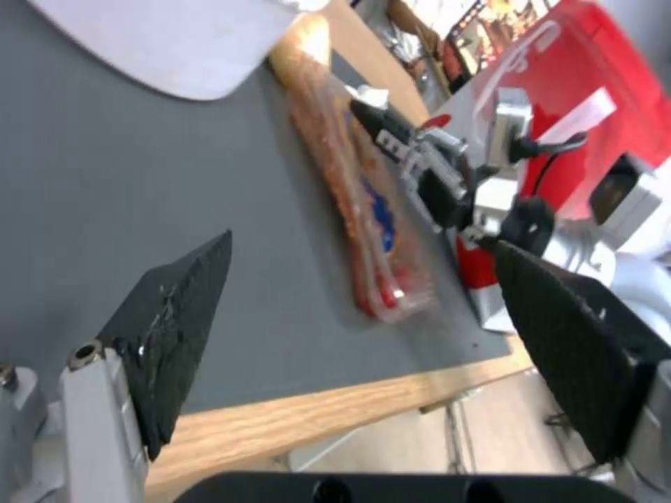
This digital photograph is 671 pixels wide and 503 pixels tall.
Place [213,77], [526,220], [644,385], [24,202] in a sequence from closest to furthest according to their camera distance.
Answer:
[644,385], [24,202], [213,77], [526,220]

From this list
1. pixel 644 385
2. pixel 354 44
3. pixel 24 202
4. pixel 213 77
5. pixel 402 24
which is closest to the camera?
pixel 644 385

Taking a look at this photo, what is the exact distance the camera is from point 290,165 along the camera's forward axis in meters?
0.30

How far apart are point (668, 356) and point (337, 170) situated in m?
0.25

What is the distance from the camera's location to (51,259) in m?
0.14

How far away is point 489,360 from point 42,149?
0.52 meters

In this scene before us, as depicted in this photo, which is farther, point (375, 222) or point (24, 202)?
point (375, 222)

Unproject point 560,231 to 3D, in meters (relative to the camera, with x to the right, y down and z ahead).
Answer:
(0.197, -0.013, 0.293)

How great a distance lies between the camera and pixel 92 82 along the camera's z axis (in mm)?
185

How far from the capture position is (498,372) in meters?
0.50

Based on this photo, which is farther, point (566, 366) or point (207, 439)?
point (207, 439)

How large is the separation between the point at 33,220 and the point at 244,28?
128 millimetres

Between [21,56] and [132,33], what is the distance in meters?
0.05

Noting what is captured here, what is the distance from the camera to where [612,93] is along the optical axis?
38.0cm

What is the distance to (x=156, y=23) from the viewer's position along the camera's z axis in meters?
0.18

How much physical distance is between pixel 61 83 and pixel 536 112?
18.83 inches

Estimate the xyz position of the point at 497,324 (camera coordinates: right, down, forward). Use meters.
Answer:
(0.254, 0.085, 0.528)

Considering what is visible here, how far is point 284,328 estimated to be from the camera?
0.721 ft

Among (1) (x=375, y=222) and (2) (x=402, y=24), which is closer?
(1) (x=375, y=222)

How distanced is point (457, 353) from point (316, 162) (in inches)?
9.52

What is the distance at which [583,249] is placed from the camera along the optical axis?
289mm

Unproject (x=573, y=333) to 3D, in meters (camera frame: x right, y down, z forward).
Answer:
(0.062, 0.016, 0.088)

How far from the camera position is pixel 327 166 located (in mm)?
313
